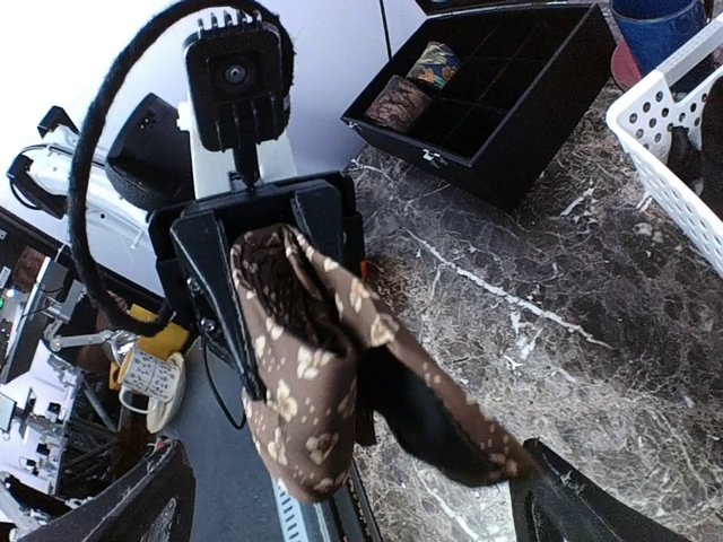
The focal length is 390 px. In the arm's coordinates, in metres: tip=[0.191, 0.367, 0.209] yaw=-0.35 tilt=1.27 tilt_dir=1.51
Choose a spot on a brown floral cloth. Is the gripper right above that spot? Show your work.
Brown floral cloth: pixel (337, 358)
Spot straight below the gripper: (351, 468)
Gap right in the picture ~ 0.019 m (measured parallel to the ground, though from here the point appears left of the landing spot)
Gap up in the picture ~ 0.018 m
Picture right, in the arm's axes = (cos(yaw), sin(yaw)) = (cos(-0.35), sin(-0.35)) = (0.939, -0.343)
Picture up, in the arm's axes = (-sin(yaw), cos(yaw)) = (0.343, 0.939)
Move = gap right * picture right + gap up * picture up = 0.019 * (0.939, -0.343) + 0.018 * (0.343, 0.939) = (0.024, 0.010) m
Goal = tip + move = (0.191, 0.367) + (0.024, 0.010) = (0.215, 0.377) m
Length of the move = sqrt(0.024**2 + 0.010**2) = 0.026 m
Lined up (within 0.02 m)? 0.026 >= 0.02, so no
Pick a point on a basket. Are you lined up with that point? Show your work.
Basket: pixel (644, 115)
Spot straight below the gripper: (351, 468)
Gap right in the picture ~ 0.168 m
Gap up in the picture ~ 0.199 m
Picture right, in the arm's axes = (cos(yaw), sin(yaw)) = (cos(-0.35), sin(-0.35)) = (0.939, -0.343)
Picture up, in the arm's axes = (-sin(yaw), cos(yaw)) = (0.343, 0.939)
Move = gap right * picture right + gap up * picture up = 0.168 * (0.939, -0.343) + 0.199 * (0.343, 0.939) = (0.226, 0.129) m
Goal = tip + move = (0.191, 0.367) + (0.226, 0.129) = (0.417, 0.496) m
Length of the move = sqrt(0.226**2 + 0.129**2) = 0.260 m
Lined up (within 0.02 m)? 0.260 >= 0.02, so no
